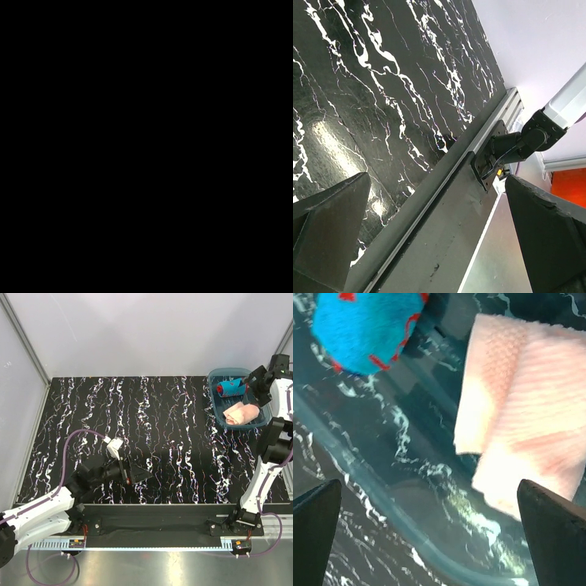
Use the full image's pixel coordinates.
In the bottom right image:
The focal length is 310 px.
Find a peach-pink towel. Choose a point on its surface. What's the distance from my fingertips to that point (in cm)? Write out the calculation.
Where the fingertips would meet: pixel (428, 486), depth ≈ 14.9 cm
Peach-pink towel: pixel (547, 404), depth ≈ 19.0 cm
Ahead = object depth - fingertip depth = 19.0 - 14.9 = 4.1 cm
Right of the fingertips ≈ 7.3 cm
Down from the fingertips ≈ -4.5 cm
Straight-line distance = sqrt(ahead^2 + right^2 + down^2) = sqrt(4.1^2 + 7.3^2 + (-4.5)^2) = 9.5 cm
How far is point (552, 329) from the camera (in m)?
0.188
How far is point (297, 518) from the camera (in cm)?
10.0
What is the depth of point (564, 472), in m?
0.212
